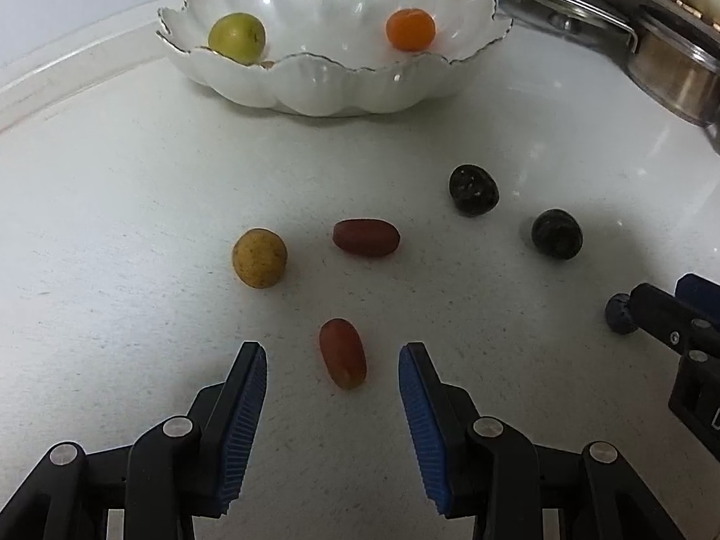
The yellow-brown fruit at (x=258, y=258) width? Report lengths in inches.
Roughly 1.0 in.
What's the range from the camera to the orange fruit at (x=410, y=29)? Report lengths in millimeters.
Approximately 308 mm.
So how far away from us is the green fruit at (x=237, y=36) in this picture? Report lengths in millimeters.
Its depth is about 279 mm.
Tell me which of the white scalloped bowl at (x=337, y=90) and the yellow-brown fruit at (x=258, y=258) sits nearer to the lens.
Looks like the yellow-brown fruit.
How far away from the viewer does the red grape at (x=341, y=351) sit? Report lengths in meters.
0.155 m from the camera.
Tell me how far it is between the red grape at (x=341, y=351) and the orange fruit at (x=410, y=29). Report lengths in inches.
Roughly 11.4 in.
